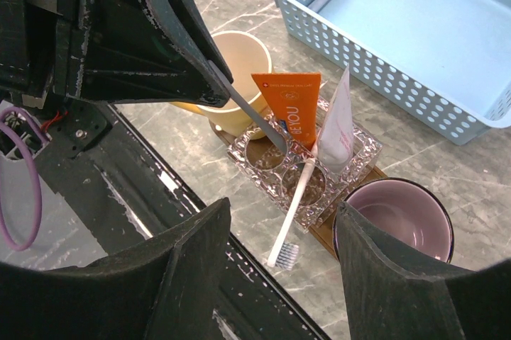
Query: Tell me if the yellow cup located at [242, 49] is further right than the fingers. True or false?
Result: false
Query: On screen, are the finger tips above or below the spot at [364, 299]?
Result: above
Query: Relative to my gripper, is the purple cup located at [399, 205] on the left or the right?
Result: right
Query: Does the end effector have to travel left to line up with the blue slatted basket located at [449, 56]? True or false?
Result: false
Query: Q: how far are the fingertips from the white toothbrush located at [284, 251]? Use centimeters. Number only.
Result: 7.0
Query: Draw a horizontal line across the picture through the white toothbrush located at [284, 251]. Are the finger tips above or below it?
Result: above
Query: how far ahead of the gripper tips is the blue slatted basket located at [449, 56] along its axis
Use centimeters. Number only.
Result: 26.9
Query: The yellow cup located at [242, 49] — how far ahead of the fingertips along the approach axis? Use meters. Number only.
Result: 0.191
